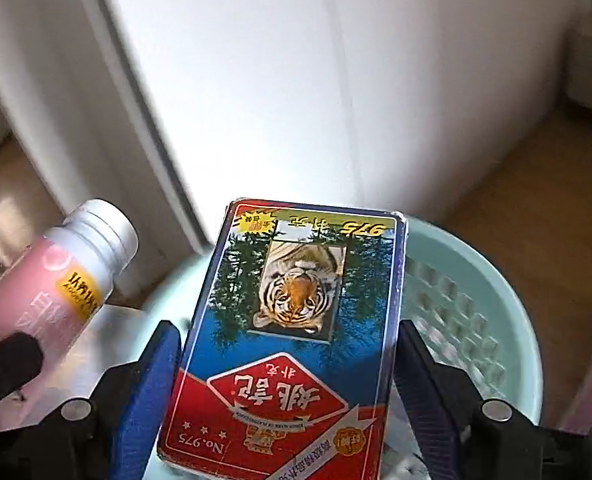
the spot at pixel (70, 190) camera range (centimeters) ... 101.0
true distance the spot at pixel (379, 91) to the spot at pixel (374, 416) (centimeters) ... 77.8
which farther the spot at pixel (379, 91) or the spot at pixel (345, 413) ... spot at pixel (379, 91)
3D dist the spot at pixel (481, 222) to the spot at pixel (569, 385) (centimeters) ... 60.5
z offset the spot at pixel (306, 4) from the spot at pixel (374, 416) (centimeters) ... 47.3
